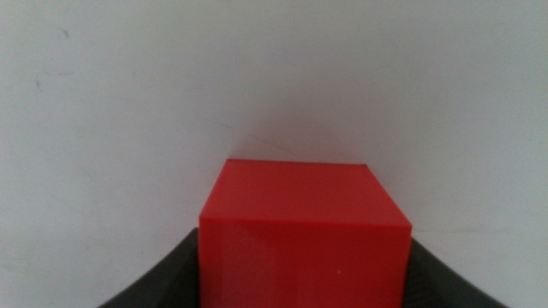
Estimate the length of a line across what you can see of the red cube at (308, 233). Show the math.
Real span ≈ 5.0 cm
Edges: (199, 233), (410, 233)
Apparent span = 410 - 199 = 211 px
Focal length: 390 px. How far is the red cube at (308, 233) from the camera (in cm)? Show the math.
Depth = focal length * real span / apparent span = 390 * 5.0 / 211 = 9.2 cm
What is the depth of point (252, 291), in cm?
9.4
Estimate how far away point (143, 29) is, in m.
0.13
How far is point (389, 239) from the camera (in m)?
0.09
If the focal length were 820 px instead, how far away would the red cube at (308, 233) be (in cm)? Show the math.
Depth = focal length * real span / apparent span = 820 * 5.0 / 211 = 19.4 cm
